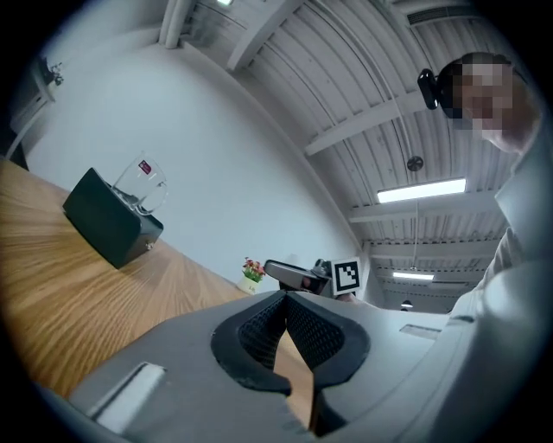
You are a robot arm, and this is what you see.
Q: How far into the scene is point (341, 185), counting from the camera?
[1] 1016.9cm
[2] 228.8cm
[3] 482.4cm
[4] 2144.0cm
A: 2
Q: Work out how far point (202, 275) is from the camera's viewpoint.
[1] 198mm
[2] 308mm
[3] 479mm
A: 3
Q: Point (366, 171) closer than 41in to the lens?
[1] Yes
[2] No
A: 2
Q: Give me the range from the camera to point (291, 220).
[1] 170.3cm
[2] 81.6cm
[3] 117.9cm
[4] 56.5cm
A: 1
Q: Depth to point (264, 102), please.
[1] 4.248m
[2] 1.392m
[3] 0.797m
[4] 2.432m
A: 2
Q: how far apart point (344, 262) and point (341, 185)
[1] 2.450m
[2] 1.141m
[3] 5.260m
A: 1
